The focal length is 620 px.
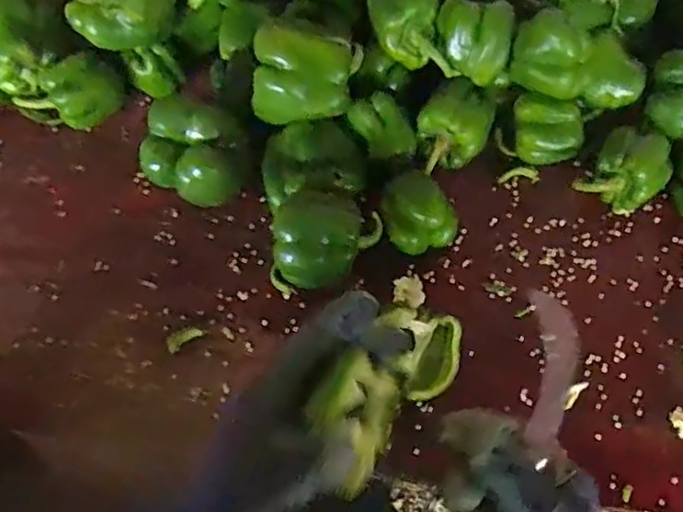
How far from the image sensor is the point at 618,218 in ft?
1.815

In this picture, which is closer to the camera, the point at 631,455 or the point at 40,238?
the point at 631,455

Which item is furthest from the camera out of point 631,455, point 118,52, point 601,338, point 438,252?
point 118,52

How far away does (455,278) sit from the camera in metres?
0.545

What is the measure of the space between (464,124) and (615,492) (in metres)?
0.335

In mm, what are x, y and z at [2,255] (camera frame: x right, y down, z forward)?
(-294, 4, 599)

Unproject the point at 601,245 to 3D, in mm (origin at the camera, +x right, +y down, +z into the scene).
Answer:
(241, -9, 544)

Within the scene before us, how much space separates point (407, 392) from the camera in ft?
1.577

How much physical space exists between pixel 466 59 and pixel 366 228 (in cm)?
17.0

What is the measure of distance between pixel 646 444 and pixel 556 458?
0.176 metres

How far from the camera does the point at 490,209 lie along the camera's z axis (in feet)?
1.899

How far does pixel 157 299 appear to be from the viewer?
1.870 ft

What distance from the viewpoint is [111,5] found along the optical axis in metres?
0.599

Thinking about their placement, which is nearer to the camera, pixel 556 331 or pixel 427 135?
pixel 556 331

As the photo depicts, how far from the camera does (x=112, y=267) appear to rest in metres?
0.592

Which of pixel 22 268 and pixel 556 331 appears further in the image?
pixel 22 268

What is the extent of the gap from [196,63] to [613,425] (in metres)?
0.532

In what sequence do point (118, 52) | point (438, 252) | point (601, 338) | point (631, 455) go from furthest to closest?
1. point (118, 52)
2. point (438, 252)
3. point (601, 338)
4. point (631, 455)

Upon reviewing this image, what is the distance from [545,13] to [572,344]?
0.285 m

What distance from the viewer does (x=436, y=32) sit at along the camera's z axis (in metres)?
0.553

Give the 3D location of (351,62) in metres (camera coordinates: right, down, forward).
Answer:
(0.014, -0.165, 0.566)

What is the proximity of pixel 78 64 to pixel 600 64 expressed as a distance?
0.467 meters

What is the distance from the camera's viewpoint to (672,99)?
53.6 centimetres
